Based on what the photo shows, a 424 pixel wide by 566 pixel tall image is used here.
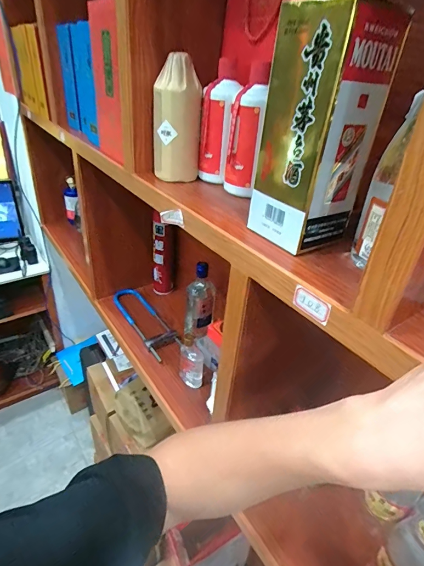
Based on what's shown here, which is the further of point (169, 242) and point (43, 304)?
point (43, 304)

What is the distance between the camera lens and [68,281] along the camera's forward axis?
5.425 feet

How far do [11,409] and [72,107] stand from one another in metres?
1.67

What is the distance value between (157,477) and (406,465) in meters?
0.21

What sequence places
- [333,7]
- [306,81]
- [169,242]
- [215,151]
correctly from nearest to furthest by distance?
[333,7] → [306,81] → [215,151] → [169,242]

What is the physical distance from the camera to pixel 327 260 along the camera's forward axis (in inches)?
15.52

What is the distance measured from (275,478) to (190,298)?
25.68 inches

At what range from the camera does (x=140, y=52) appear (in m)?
0.51

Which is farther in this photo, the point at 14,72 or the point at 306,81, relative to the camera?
the point at 14,72

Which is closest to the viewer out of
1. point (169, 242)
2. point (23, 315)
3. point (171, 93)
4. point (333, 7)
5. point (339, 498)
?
point (333, 7)

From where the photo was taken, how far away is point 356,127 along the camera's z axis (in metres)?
0.34

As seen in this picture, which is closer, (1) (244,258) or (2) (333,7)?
(2) (333,7)

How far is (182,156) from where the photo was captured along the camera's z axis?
0.58 meters

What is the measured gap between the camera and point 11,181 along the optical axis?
1621 mm

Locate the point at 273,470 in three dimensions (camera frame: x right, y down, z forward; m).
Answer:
(0.044, 0.134, 0.251)

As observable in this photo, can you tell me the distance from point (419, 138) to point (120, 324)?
92.1 cm

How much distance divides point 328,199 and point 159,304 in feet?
2.85

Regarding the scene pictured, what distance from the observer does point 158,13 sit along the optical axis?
507 millimetres

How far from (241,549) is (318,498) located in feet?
2.19

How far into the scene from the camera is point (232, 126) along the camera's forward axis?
0.51m

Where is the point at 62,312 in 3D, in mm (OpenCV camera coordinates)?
(-779, 154, 1811)

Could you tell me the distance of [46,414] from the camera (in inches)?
75.05

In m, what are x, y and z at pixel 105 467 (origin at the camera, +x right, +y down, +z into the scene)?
(-0.100, 0.173, 0.329)
